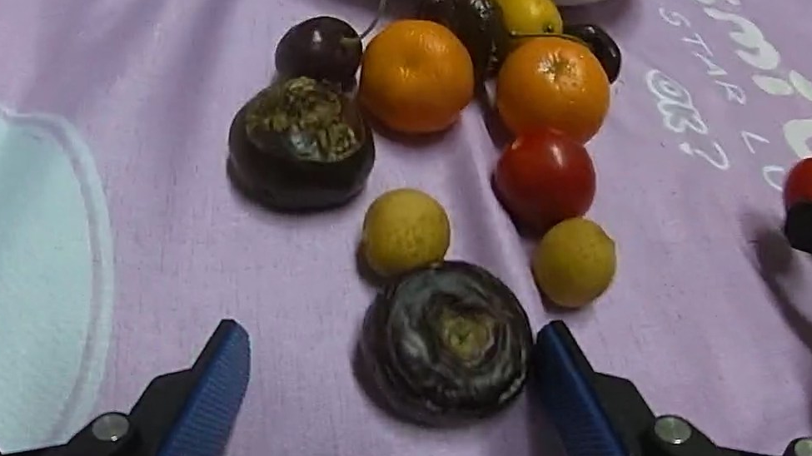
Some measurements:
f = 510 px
straight-line distance the dark fruit at x=448, y=340 to the orange fruit at x=415, y=85 (inches) ... 3
